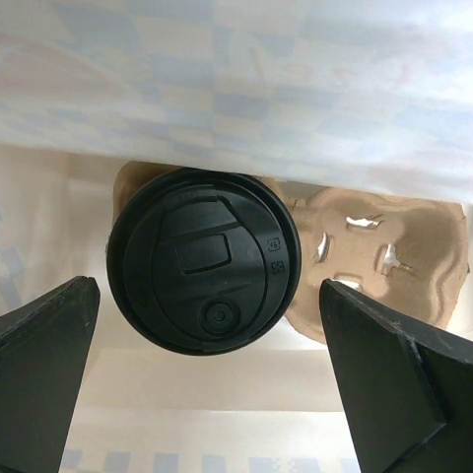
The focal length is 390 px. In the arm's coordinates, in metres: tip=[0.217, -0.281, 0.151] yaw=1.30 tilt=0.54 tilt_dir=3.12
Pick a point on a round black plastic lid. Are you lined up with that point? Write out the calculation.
Round black plastic lid: pixel (203, 253)
Going straight down, the gripper lands at: (208, 286)
Error right in the image ≈ 0.000 m
Error up in the image ≈ 0.018 m
Image right, in the arm's axes = (cos(yaw), sin(yaw)) = (cos(1.30), sin(1.30)) = (0.267, 0.964)
Image up, in the arm's axes = (-sin(yaw), cos(yaw)) = (-0.964, 0.267)
Move = error right * image right + error up * image up = 0.000 * (0.267, 0.964) + 0.018 * (-0.964, 0.267) = (-0.017, 0.005) m
Target = tip + move = (0.217, -0.281) + (-0.017, 0.005) = (0.200, -0.276) m
Distance to move = sqrt((-0.017)^2 + 0.005^2) = 0.018 m
Lined up (within 0.02 m)? 0.018 < 0.02, so yes
